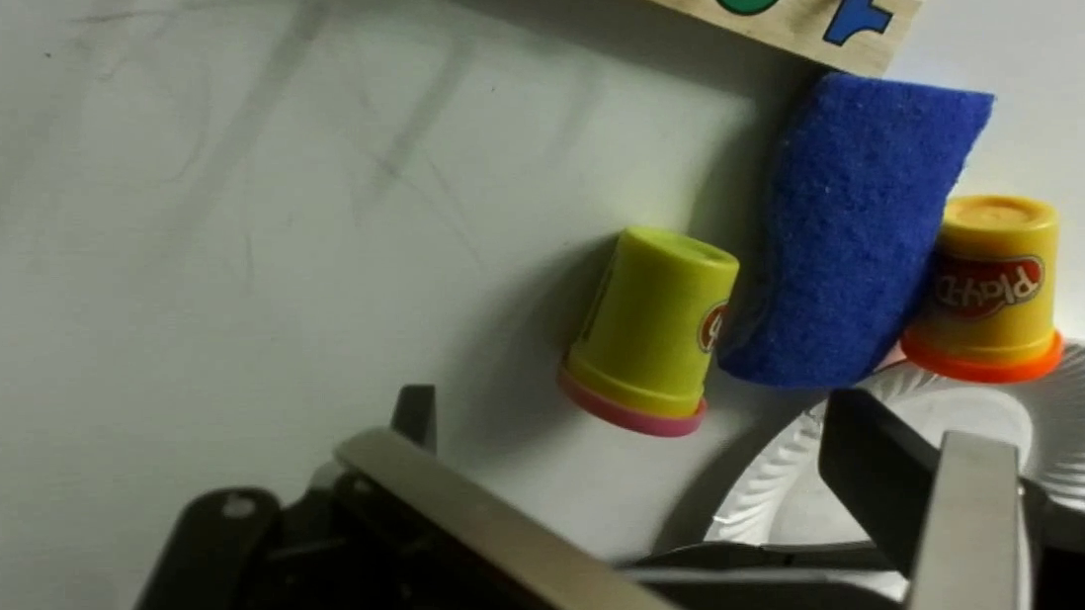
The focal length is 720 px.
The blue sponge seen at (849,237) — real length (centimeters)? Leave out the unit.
11
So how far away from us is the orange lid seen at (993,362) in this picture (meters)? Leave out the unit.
0.25
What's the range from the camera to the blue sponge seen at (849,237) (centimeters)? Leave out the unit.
24
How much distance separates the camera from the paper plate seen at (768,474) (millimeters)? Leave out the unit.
315
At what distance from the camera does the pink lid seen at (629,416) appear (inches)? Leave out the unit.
9
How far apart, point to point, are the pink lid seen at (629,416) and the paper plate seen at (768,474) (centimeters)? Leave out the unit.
13
